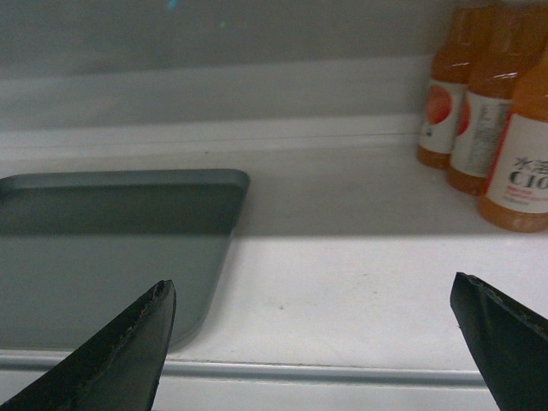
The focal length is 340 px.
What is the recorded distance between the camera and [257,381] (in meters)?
0.22

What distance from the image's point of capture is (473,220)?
340 mm

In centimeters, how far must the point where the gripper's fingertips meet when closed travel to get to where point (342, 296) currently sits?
17.7

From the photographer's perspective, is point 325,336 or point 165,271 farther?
point 165,271

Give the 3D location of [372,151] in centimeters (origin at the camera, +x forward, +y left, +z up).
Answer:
(48.6, -13.0, 8.5)

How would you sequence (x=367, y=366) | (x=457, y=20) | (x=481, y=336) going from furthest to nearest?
(x=457, y=20) → (x=367, y=366) → (x=481, y=336)

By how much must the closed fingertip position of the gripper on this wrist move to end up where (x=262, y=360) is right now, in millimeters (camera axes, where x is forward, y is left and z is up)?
(125, 21, -77)

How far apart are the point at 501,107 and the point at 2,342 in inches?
17.92

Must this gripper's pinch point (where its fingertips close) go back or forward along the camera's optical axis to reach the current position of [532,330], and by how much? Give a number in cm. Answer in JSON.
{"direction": "back", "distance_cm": 2.6}

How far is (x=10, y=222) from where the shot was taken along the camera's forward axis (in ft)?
1.29

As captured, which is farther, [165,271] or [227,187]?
[227,187]

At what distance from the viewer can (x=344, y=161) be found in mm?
468

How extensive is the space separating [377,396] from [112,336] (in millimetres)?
190

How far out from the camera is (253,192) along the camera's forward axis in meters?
0.42

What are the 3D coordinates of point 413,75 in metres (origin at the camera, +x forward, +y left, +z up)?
(0.441, -0.172, 0.174)

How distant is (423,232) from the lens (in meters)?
0.33

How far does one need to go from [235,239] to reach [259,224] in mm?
33

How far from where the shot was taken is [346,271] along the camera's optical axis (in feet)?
0.95

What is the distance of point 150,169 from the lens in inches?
17.54

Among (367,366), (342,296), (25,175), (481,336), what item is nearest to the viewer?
(481,336)

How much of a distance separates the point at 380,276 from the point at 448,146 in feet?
0.70

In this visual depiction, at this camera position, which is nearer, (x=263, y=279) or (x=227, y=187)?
(x=263, y=279)

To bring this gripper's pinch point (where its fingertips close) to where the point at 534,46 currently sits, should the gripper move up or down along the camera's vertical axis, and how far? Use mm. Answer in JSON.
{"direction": "up", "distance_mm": 163}

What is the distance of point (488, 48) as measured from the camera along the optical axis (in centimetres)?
33.3

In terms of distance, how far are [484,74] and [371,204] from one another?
6.46 inches

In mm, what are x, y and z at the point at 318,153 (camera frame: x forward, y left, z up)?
(491, -53, 82)

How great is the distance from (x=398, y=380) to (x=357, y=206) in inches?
7.75
